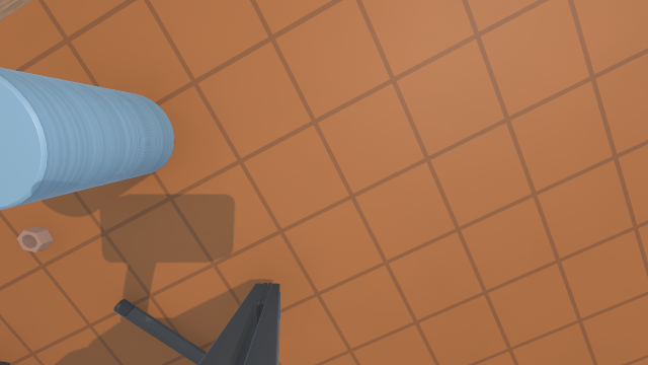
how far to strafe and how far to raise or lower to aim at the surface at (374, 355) right: 6.9 centimeters, down: 5.6 centimeters
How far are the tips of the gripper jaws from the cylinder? 12.0 centimeters
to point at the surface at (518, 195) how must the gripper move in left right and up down right: 15.3 centimeters, up: 6.0 centimeters
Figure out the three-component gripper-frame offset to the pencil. left: 7.4 centimeters, down: 3.0 centimeters, forward: 0.5 centimeters
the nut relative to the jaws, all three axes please left: 14.8 centimeters, up: 3.1 centimeters, forward: 0.9 centimeters
